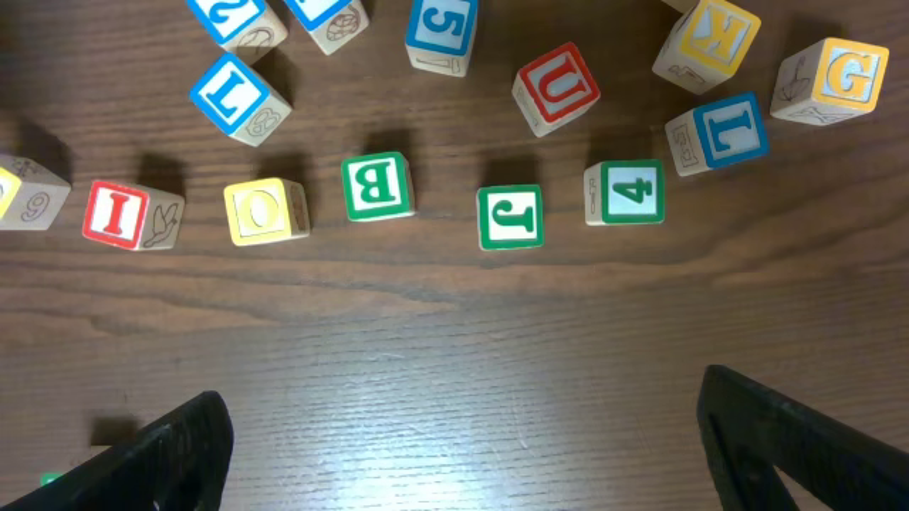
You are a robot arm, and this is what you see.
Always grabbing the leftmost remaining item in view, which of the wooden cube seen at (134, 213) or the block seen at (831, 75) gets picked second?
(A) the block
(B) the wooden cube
(A)
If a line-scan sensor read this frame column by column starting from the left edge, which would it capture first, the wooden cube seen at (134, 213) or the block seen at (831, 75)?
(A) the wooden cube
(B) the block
(A)
